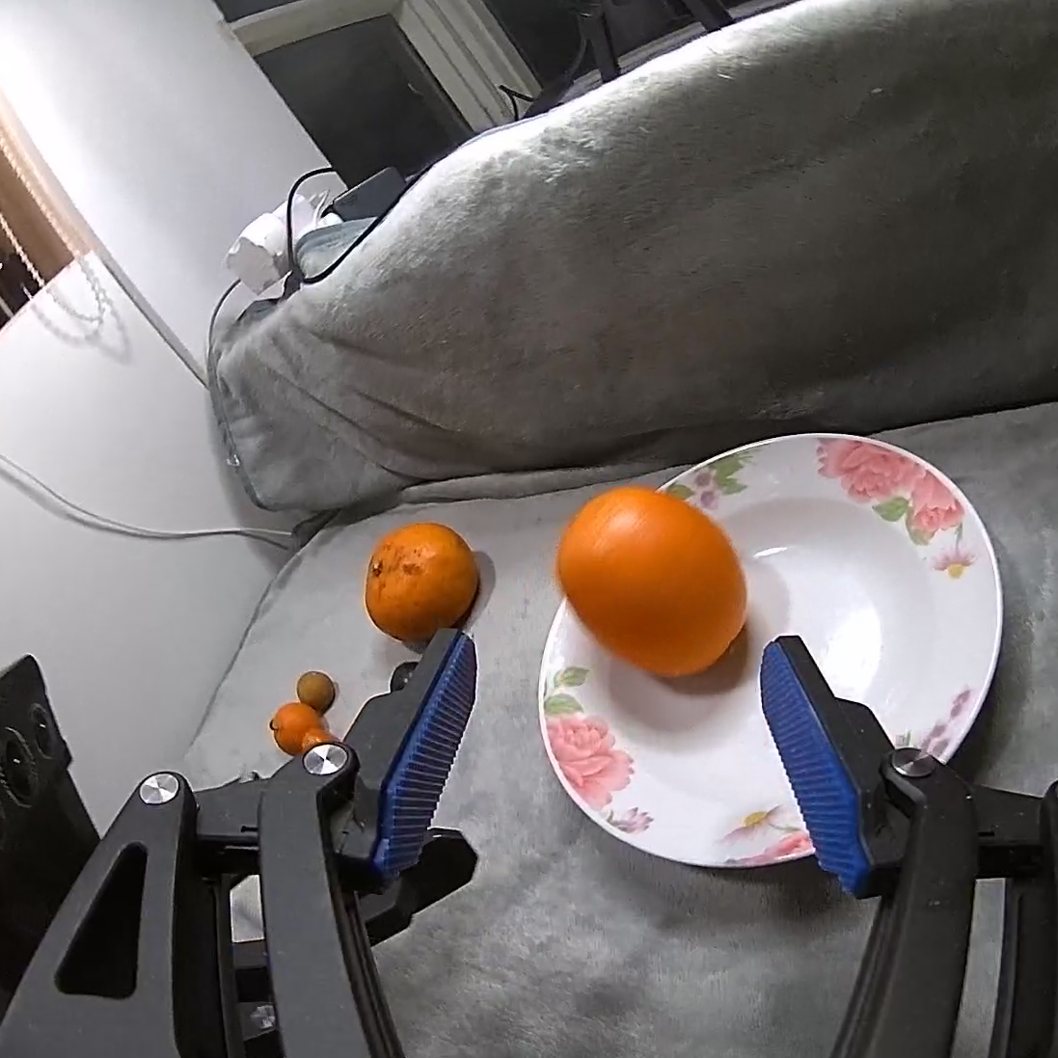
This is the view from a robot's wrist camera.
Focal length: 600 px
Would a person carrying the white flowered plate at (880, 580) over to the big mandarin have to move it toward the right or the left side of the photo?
Left.
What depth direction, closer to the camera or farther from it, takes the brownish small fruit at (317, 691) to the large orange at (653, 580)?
Closer.
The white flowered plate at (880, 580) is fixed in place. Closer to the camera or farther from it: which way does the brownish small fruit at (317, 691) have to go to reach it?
Closer.
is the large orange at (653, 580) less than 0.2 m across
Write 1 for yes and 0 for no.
1
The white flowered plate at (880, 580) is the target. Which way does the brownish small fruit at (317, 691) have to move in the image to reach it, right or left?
Right.
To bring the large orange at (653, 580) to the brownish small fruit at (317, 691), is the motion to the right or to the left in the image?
Left.
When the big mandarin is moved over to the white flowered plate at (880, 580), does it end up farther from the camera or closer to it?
Closer.
